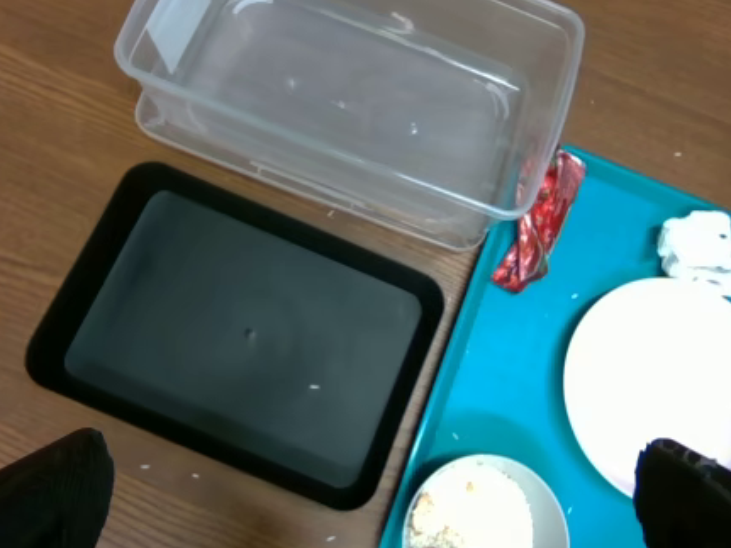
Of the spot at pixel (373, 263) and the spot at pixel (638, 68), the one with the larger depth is the spot at pixel (638, 68).
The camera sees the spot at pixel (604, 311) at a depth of 18.0 inches.
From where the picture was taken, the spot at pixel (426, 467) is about 17.0 inches away.
